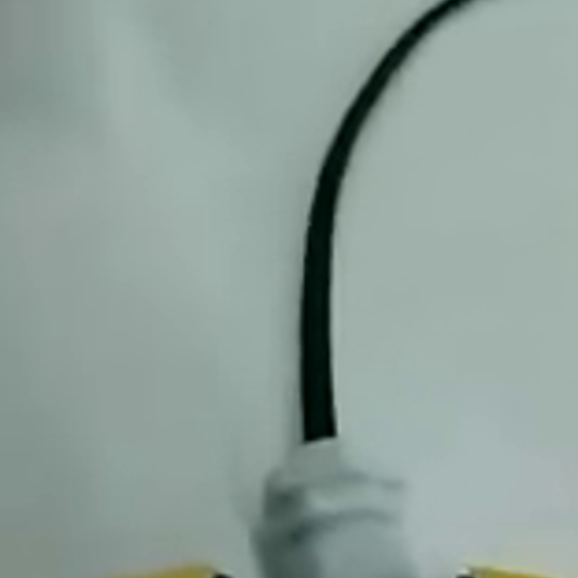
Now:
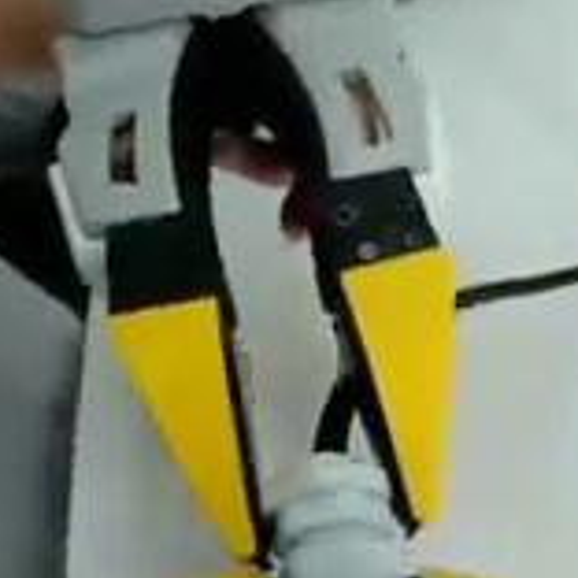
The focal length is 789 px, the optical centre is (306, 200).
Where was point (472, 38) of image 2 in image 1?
out of view
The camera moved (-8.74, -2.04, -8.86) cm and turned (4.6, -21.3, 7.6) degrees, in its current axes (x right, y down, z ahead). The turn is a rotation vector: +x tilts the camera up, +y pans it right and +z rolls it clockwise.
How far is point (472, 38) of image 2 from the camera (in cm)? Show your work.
In image 1: out of view, so can't triangulate
Estimated depth ≈ 53.4 cm
